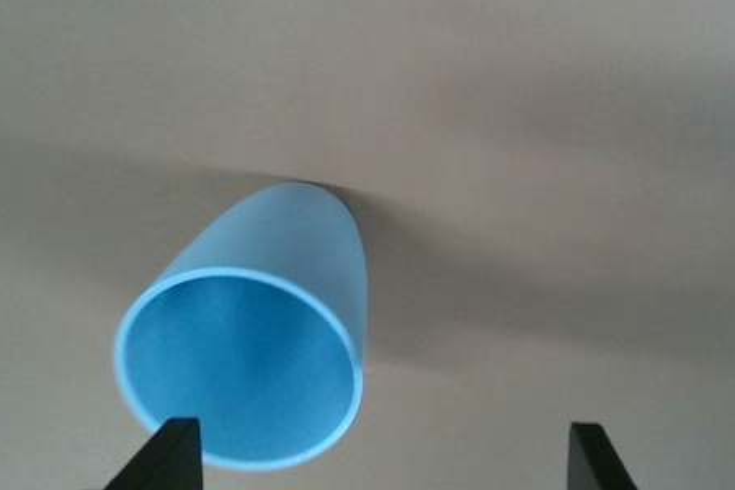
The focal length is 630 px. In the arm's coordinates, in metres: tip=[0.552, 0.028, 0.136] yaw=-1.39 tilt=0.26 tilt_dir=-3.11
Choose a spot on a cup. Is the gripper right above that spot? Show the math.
Cup: pixel (247, 332)
Spot straight below the gripper: (416, 229)
Gap right in the image ≈ -0.071 m
Gap up in the image ≈ -0.031 m
Image right, in the arm's axes = (cos(yaw), sin(yaw)) = (cos(-1.39), sin(-1.39)) = (0.180, -0.984)
Image up, in the arm's axes = (-sin(yaw), cos(yaw)) = (0.984, 0.180)
Move = gap right × image right + gap up × image up = -0.071 × (0.180, -0.984) + (-0.031) × (0.984, 0.180) = (-0.043, 0.064) m
Goal = tip + move = (0.552, 0.028) + (-0.043, 0.064) = (0.509, 0.092) m
Distance to move = √((-0.043)² + 0.064²) = 0.077 m
Lined up (within 0.02 m)? 0.077 ≥ 0.02, so no
